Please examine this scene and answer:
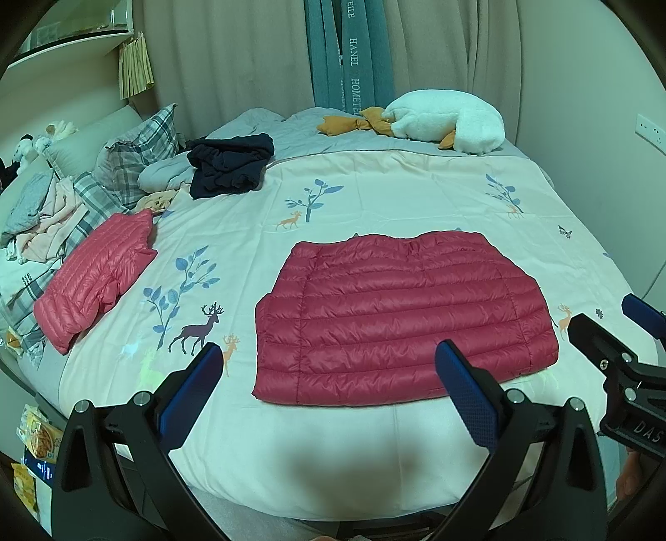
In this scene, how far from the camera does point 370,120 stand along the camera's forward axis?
97.4cm

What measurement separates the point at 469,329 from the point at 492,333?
0.034 metres

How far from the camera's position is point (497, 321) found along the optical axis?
11.36 inches

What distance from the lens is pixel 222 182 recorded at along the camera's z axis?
0.748 m

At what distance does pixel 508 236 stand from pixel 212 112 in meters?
1.666

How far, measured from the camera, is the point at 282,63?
1.090 metres

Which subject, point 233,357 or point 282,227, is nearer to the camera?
point 233,357

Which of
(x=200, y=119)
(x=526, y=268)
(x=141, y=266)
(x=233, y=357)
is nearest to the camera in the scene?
(x=233, y=357)

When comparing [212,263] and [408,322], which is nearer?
[408,322]

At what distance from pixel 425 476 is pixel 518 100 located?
1.902 meters

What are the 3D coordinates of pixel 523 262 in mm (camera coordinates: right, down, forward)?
(419, -16, 441)

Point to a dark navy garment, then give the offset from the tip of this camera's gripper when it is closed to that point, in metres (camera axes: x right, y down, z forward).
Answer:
(228, 164), offset (-0.333, -0.381, 0.611)

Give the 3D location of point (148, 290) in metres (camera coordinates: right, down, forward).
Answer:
(-0.430, 0.047, 0.496)

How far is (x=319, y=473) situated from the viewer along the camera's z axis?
234mm

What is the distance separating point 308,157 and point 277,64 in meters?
0.899

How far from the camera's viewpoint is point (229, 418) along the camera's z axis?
11.37 inches

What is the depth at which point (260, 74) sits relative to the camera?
1143 millimetres

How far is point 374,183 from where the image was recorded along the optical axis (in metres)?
0.735

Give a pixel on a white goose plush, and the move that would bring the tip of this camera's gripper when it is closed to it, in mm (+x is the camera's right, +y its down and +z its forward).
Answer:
[445,121], offset (417, -577, 623)
